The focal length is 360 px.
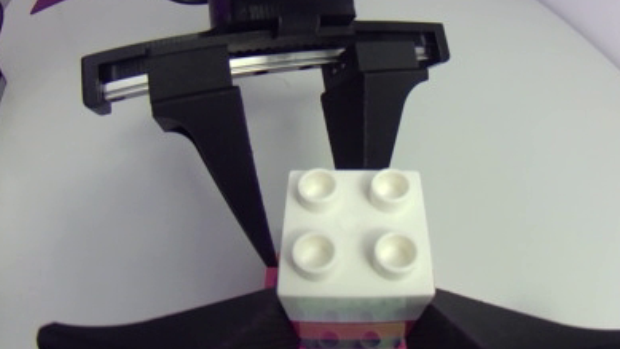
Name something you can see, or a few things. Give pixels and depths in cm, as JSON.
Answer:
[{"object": "white brick", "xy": [353, 228], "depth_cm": 8.5}]

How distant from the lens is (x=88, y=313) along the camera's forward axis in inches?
7.26

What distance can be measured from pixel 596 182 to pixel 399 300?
0.32m

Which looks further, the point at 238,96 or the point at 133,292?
the point at 133,292

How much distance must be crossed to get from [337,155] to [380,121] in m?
0.04

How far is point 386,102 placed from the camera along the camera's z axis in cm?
14.1

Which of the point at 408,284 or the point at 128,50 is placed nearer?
the point at 408,284

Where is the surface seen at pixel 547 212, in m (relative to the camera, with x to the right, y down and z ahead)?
(0.188, 0.029, 0.244)

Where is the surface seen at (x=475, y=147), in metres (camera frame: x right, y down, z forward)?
(0.138, -0.024, 0.282)

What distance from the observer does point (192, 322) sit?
0.06 meters

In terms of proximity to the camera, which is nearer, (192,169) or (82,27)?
(192,169)

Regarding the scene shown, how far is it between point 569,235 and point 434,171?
4.95 inches

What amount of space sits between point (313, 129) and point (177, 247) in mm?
135

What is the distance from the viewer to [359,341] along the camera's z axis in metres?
0.10

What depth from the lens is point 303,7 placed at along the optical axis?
0.12 m

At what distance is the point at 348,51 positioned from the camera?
0.14 m

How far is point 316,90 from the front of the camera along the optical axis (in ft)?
1.03

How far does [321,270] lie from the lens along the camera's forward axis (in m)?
0.08
